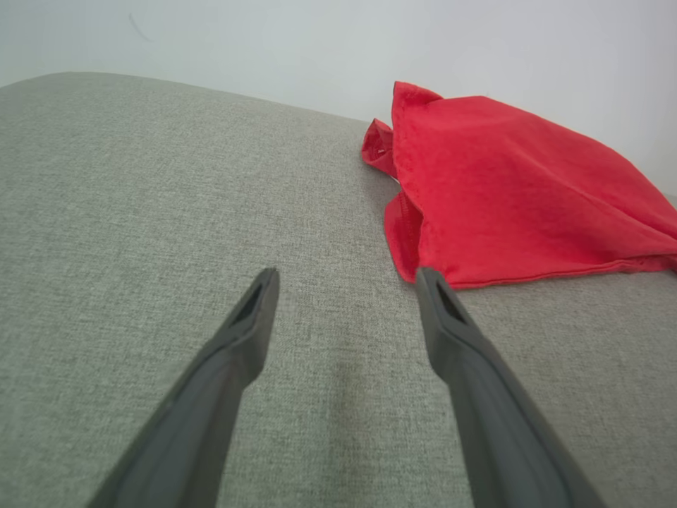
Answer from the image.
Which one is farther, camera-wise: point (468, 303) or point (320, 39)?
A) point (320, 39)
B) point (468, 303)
A)
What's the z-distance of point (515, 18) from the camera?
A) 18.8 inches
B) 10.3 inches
A)
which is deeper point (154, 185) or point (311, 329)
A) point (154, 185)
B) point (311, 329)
A)
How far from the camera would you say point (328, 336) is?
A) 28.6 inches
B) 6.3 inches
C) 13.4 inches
B)
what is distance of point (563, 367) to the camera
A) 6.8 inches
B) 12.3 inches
A)
